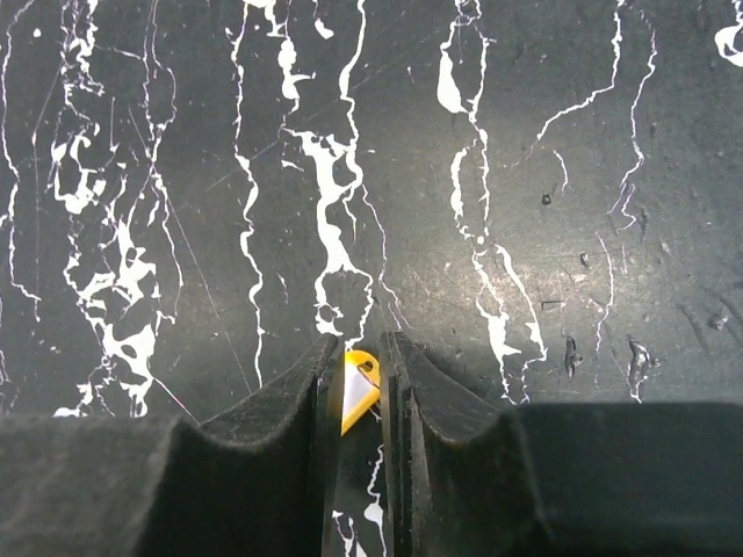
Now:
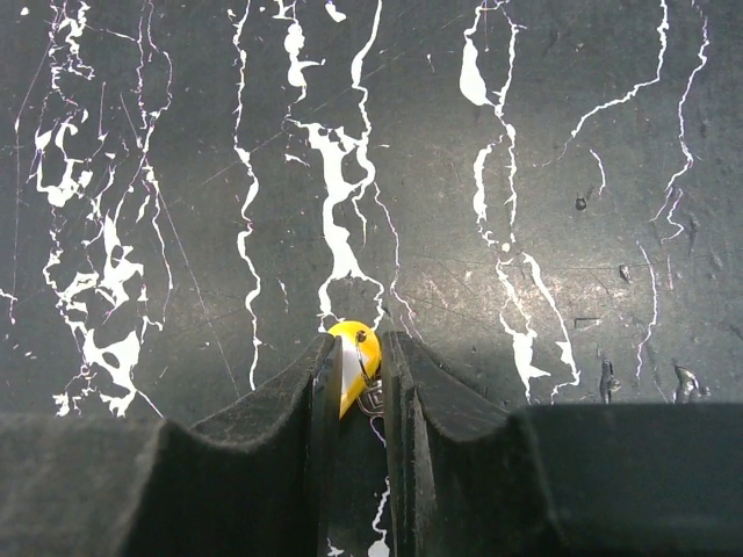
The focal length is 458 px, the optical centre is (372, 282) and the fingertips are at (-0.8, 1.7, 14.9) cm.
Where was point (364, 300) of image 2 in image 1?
[355, 291]
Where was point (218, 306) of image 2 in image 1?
[225, 300]
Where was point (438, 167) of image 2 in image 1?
[419, 170]
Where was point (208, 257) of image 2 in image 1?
[214, 255]
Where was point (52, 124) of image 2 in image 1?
[67, 137]
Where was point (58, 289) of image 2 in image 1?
[78, 289]
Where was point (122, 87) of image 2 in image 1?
[130, 102]
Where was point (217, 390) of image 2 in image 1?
[226, 375]
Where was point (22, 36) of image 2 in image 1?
[35, 56]
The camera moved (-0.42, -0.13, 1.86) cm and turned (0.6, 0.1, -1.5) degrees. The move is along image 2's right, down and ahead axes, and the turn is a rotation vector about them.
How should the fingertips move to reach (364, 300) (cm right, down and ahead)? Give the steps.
Match in image 1: (355, 291)
Lens distortion: small
With the camera's turn undone = (355, 291) rotated by (-0.6, -0.1, 1.5) degrees = (354, 295)
Parallax in x = 354 − 364 = -10 px
Pixels from centre = 354 − 372 = -18 px
Depth = (focal length × move right − pixels from centre × move ahead) / parallax = (458 × (-0.42) − (-18) × 1.86) / (-10) = (-192.36 − (-33.48)) / (-10) = -158.88 / (-10) = 15.9 cm
Right of the camera = (x − centre x) × depth / focal length = (364 − 372) × 15.9 / 458 = -0.3 cm
Down from the camera = (y − centre y) × depth / focal length = (300 − 282) × 15.9 / 458 = 0.6 cm
From the fingertips = (right, down, depth) − fingertips = (-0.3, 0.6, 15.9) − (-0.8, 1.7, 14.9) = (0.5, -1.1, 1.0) cm
Between the fingers? maybe
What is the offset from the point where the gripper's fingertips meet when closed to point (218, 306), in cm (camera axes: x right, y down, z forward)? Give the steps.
Match in image 1: (225, 300)
Lens distortion: small
With the camera's turn undone = (225, 300) rotated by (-0.6, -0.1, 1.5) degrees = (224, 301)
Parallax in x = 224 − 218 = 6 px, too small to triangulate
Estimated depth ≈ 17.4 cm
Right of the camera = (x − centre x) × depth / focal length = (218 − 372) × 17.4 / 458 = -5.9 cm
Down from the camera = (y − centre y) × depth / focal length = (306 − 282) × 17.4 / 458 = 0.9 cm
From the fingertips = (right, down, depth) − fingertips = (-5.9, 0.9, 17.4) − (-0.8, 1.7, 14.9) = (-5.1, -0.8, 2.5) cm
Between the fingers? no
